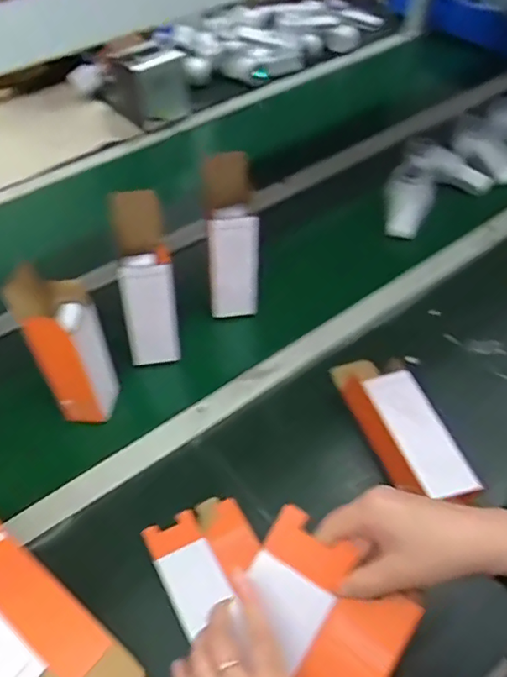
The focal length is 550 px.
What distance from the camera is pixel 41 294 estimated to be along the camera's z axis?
0.636 meters

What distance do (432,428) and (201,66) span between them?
1.161 meters

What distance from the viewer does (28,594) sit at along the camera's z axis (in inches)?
19.91

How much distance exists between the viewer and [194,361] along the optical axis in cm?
90.0

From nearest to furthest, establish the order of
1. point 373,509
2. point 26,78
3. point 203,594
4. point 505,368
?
point 373,509 → point 203,594 → point 505,368 → point 26,78

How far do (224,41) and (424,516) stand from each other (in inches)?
59.81

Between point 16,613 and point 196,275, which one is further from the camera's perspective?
point 196,275

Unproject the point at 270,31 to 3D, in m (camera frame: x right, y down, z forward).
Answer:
(0.047, -0.890, 1.598)

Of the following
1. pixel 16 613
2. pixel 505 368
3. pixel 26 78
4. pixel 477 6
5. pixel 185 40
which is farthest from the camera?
pixel 477 6

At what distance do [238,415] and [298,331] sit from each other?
0.230m

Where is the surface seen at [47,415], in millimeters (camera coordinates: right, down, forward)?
(-348, 129, 896)

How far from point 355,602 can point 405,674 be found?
30.2 cm

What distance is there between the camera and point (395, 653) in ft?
1.257

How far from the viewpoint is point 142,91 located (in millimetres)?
1231

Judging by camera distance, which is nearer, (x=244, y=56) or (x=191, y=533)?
(x=191, y=533)

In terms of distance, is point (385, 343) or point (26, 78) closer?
point (385, 343)

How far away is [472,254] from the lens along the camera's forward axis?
1.017m

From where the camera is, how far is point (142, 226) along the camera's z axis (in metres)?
0.749

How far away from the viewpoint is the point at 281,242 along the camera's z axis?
1.088 metres

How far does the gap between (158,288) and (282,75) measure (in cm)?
99.5

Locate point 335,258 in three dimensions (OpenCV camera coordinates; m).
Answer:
(0.157, -0.156, 1.079)

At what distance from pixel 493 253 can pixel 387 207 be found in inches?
8.02

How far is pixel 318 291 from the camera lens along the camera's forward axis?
1098mm
